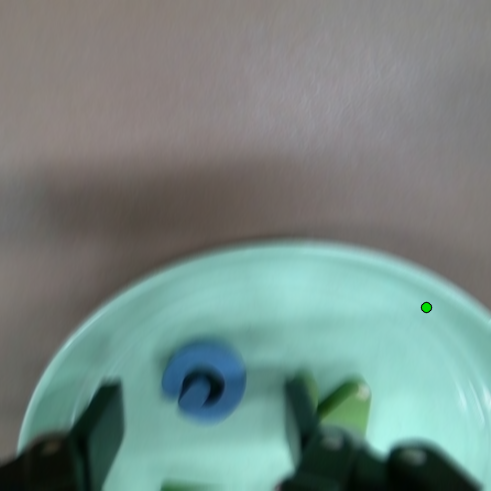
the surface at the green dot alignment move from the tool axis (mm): 80 right / 38 up
